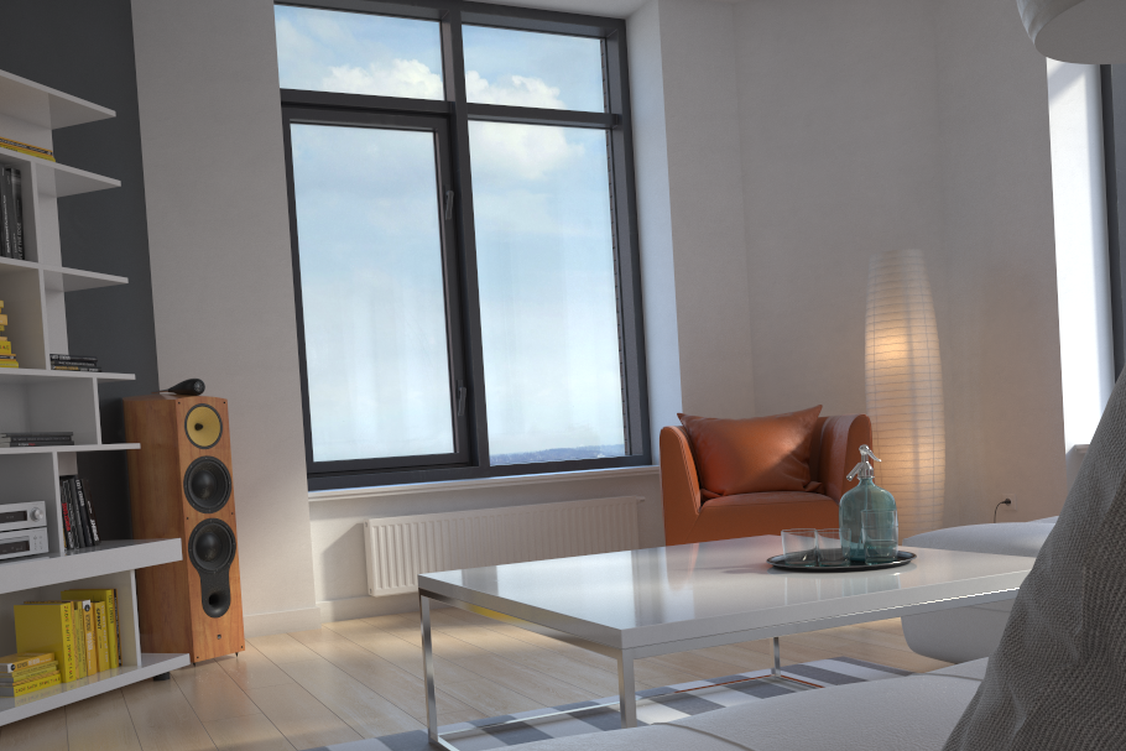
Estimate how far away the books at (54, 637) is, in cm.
364.0
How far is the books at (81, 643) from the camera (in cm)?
370.1
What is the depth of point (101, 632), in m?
3.764
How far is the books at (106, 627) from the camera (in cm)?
380.5
